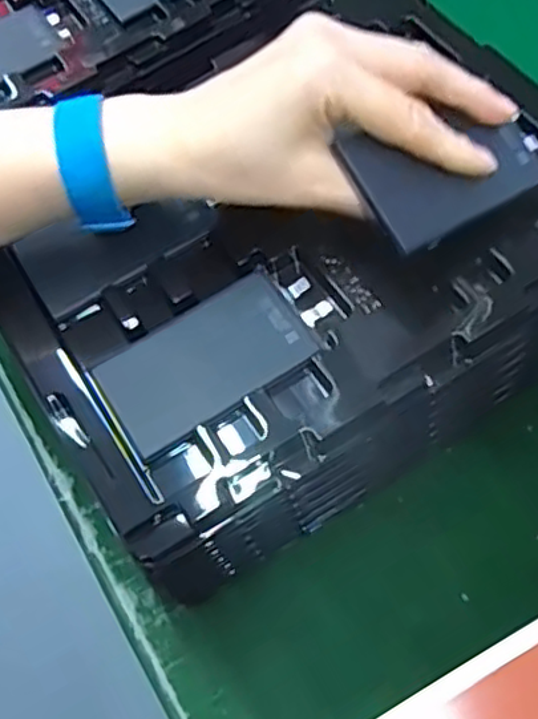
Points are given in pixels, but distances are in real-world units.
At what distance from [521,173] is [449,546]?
0.17 metres

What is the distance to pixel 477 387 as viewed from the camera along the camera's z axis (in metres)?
0.35

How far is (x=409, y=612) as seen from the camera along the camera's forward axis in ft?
1.14

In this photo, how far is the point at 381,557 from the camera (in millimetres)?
360

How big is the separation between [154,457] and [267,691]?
11.7cm

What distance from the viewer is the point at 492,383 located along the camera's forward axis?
359 mm

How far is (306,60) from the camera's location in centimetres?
31.1

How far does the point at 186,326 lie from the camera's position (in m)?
0.35

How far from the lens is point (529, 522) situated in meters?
0.36

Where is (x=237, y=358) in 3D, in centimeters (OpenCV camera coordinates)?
(-1.3, 0.0, 33.3)

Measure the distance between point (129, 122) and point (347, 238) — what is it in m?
0.10

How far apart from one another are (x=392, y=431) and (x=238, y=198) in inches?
4.91

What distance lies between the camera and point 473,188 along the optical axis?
0.33m

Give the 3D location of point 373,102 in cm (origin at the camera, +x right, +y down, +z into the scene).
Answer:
(4.1, -9.9, 30.8)

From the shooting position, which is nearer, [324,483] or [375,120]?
[375,120]

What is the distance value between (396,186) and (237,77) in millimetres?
78

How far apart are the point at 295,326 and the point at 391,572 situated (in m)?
0.12

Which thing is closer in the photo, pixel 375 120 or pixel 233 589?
pixel 375 120

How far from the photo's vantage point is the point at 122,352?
34.8cm

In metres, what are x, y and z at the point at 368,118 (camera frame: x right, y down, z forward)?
(0.040, -0.094, 0.312)

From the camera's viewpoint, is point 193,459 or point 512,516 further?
point 512,516
